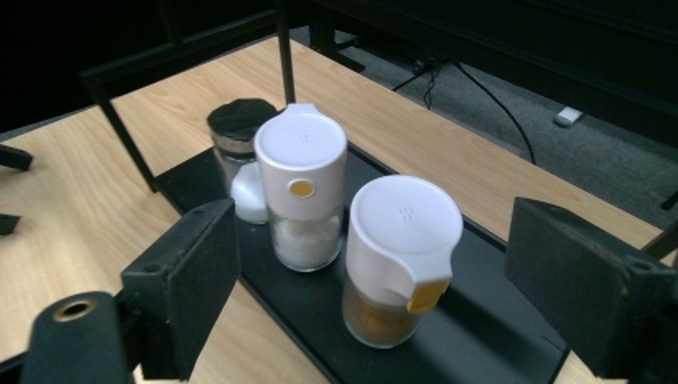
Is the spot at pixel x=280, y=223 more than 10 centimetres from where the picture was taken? yep
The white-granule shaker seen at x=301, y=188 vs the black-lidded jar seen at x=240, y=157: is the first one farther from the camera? nope
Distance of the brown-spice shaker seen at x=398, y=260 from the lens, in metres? 0.166
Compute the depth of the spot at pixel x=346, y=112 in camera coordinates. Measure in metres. 0.484
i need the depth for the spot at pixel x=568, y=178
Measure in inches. 50.4
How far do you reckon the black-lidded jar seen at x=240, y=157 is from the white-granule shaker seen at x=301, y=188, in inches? 3.3
